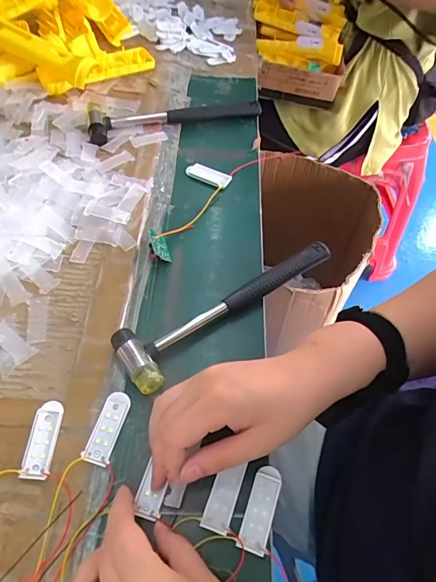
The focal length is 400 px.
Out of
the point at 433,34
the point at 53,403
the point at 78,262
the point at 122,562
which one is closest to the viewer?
the point at 122,562

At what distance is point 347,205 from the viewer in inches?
34.85

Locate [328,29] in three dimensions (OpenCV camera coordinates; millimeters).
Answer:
(202, -478, 735)

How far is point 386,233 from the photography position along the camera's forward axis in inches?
46.34

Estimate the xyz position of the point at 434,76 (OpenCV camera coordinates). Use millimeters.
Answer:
(453, -450, 843)

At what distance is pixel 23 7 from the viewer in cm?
59.7

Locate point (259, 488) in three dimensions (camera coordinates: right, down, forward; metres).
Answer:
(0.031, 0.148, 0.301)

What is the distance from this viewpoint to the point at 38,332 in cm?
37.5

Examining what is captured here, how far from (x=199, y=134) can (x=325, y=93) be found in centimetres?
38.1

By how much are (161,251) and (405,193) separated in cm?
84.9

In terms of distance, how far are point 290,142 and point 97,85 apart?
461 mm

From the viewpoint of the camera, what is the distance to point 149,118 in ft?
1.78

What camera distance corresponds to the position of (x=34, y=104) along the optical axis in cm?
54.5

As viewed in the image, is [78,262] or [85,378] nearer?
[85,378]

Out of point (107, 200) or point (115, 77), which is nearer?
point (107, 200)

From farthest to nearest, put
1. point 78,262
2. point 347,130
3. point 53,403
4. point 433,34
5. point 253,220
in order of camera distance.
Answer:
point 347,130 > point 433,34 > point 253,220 > point 78,262 > point 53,403

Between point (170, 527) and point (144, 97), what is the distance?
1.773 feet

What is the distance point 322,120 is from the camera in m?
0.84

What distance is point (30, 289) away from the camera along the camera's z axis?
39.6cm

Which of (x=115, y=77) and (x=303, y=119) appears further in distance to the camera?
(x=303, y=119)

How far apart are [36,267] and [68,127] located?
0.23m

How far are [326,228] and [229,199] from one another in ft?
1.68

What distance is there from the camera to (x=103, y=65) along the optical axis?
0.59m
